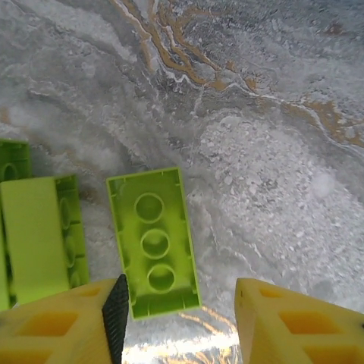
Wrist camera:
Input: In the direction the gripper is pointing, how far off is the upturned green brick @ (152, 243)? In centimetres, please. No need to be exact. Leave out the unit.
Output: 4
Input: Does the end effector have to travel left to line up with the upturned green brick @ (152, 243)? (Y/N)
Output: Y.
